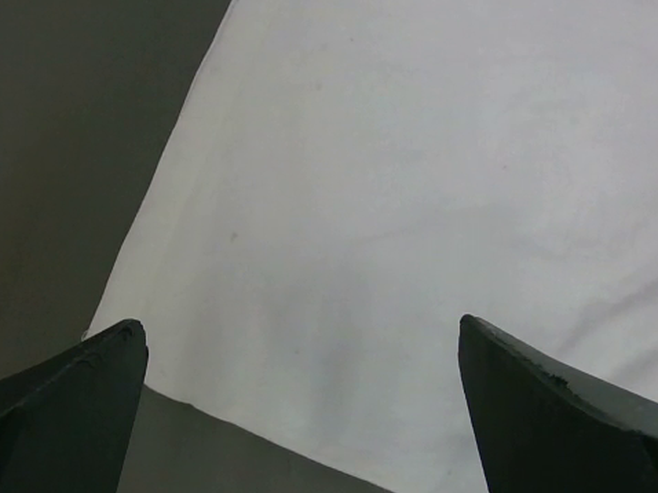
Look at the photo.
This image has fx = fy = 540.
Depth estimate for pixel (291, 44), please. Roughly is fine.
Answer:
I'd say 28 centimetres.
What's the distance from my viewpoint to pixel (347, 488)? Roughly is fine.
Answer:
Estimated at 24 centimetres.
Between pixel (2, 258) and pixel (317, 424), how far is it? Roughly is fine.
Answer:
Around 18 centimetres.
what is distance of pixel (143, 263) to the camera
Roughly is fine.
Answer:
26 centimetres, roughly.
What's the camera's distance to pixel (317, 424)? Roughly is fine.
Answer:
It's about 24 centimetres away.
Estimate the camera's range to pixel (292, 486). Roughly is fine.
Answer:
Somewhere near 24 centimetres.
